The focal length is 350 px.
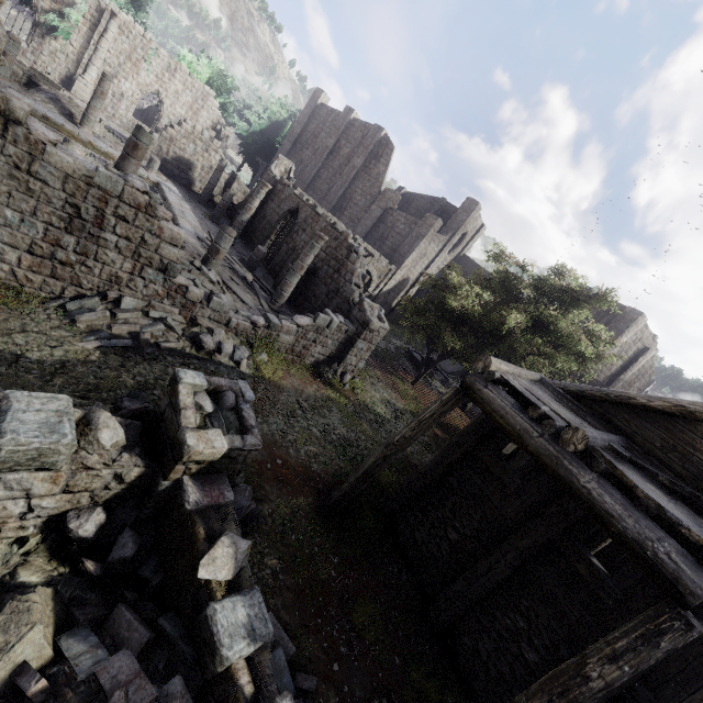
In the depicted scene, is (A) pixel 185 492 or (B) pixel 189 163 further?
(B) pixel 189 163

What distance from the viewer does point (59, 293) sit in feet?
28.8

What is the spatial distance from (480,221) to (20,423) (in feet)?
129

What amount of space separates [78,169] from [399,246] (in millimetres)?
26339

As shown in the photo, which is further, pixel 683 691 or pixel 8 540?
pixel 683 691

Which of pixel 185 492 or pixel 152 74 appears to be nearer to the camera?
pixel 185 492

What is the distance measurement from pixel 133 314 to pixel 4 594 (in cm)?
691

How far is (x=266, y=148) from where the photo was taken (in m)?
40.8

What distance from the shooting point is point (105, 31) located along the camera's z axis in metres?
25.5

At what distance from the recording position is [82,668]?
3844 mm

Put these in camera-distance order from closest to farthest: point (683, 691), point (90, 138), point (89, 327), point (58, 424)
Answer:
1. point (58, 424)
2. point (683, 691)
3. point (89, 327)
4. point (90, 138)

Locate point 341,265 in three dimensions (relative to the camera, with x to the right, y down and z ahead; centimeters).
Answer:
(-52, -426, 1738)

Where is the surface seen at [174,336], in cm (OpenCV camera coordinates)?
(-520, -43, 1030)

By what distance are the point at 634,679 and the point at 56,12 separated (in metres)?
40.9

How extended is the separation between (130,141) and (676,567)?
1470 cm

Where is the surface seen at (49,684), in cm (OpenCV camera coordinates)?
(-317, 351, 370)

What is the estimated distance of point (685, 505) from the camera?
599cm

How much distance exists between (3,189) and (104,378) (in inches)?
167

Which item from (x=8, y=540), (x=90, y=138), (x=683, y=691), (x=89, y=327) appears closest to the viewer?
(x=8, y=540)

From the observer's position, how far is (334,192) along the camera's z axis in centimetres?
3447

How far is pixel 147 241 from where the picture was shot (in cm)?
908

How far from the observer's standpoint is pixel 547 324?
2109 cm

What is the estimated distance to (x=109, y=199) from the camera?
8.14 meters
